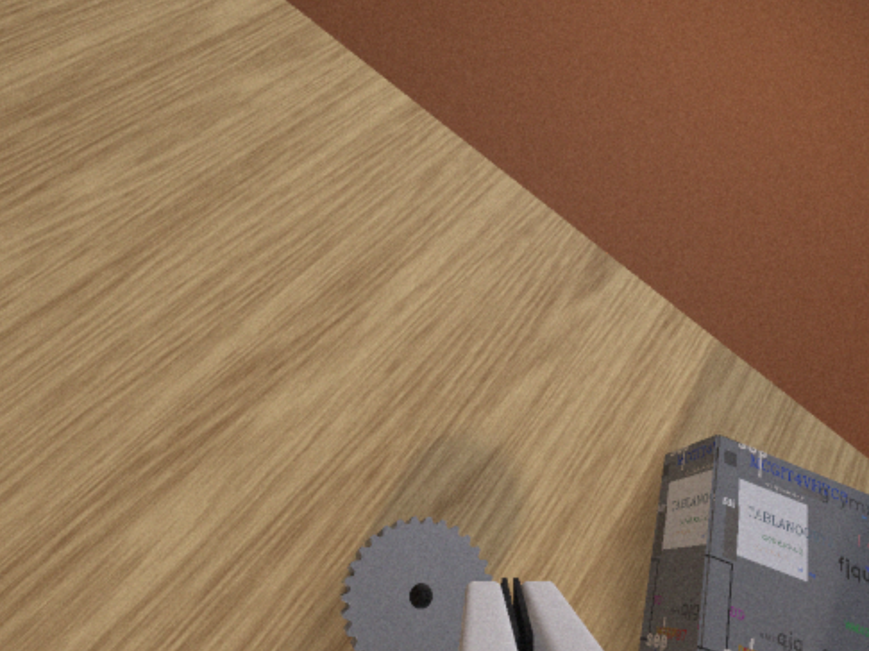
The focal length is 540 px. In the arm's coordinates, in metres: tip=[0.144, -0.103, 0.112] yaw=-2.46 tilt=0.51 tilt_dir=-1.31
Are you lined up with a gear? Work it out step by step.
Gear: pixel (388, 607)
Going straight down, the gripper lands at: (435, 610)
Gap right in the picture ~ -0.013 m
Gap up in the picture ~ 0.001 m
Picture right, in the arm's axes = (cos(yaw), sin(yaw)) = (cos(-2.46), sin(-2.46)) = (-0.777, -0.630)
Picture up, in the arm's axes = (-sin(yaw), cos(yaw)) = (0.630, -0.777)
Move = gap right * picture right + gap up * picture up = -0.013 * (-0.777, -0.630) + 0.001 * (0.630, -0.777) = (0.011, 0.007) m
New position = tip + move = (0.144, -0.103) + (0.011, 0.007) = (0.155, -0.096) m
Distance to move = sqrt(0.011**2 + 0.007**2) = 0.013 m
Lined up (within 0.02 m)? 0.013 < 0.02, so yes
